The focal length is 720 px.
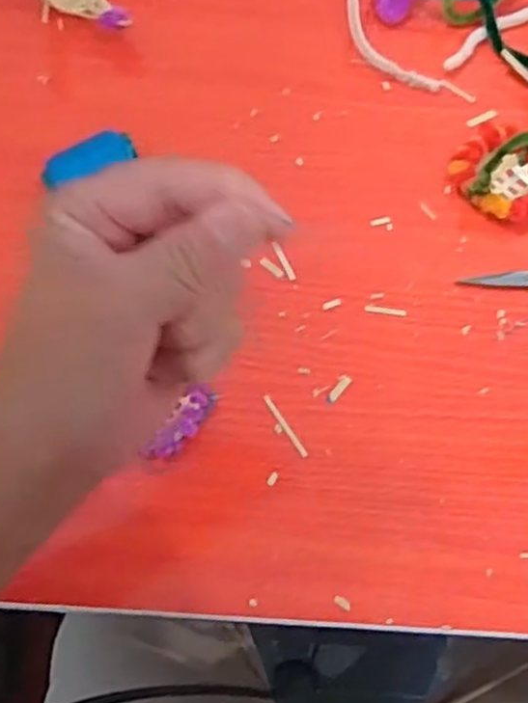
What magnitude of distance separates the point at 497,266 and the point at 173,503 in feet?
0.741

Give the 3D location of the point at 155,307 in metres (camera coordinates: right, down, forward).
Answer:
(-0.034, -0.013, 0.236)

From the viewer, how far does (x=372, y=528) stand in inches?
14.38

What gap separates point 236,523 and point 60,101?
0.952 feet

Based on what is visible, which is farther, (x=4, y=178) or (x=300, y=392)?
(x=4, y=178)

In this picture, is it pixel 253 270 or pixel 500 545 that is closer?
pixel 500 545

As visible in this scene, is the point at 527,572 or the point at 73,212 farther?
the point at 527,572

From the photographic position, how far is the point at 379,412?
0.389 m

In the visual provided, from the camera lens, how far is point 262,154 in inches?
17.88

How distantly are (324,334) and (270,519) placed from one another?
0.356ft

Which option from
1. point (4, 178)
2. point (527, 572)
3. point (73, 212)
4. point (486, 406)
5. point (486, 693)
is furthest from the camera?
point (486, 693)

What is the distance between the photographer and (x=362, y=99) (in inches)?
18.44

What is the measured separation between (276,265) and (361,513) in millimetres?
151

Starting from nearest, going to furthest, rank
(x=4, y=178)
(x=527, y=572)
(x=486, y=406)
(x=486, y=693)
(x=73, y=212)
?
1. (x=73, y=212)
2. (x=527, y=572)
3. (x=486, y=406)
4. (x=4, y=178)
5. (x=486, y=693)

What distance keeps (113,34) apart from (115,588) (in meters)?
0.346

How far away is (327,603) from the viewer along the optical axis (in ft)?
1.157

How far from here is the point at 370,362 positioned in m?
0.401

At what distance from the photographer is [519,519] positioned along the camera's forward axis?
36.7 cm

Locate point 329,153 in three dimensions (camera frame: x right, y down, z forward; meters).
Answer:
(0.040, -0.117, 0.455)

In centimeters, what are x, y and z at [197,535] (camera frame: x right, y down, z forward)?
(-3.5, 9.6, 36.9)

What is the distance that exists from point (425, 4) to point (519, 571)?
0.359 metres

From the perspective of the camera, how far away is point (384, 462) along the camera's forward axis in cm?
37.9

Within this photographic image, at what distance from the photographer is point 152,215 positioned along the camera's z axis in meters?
0.237
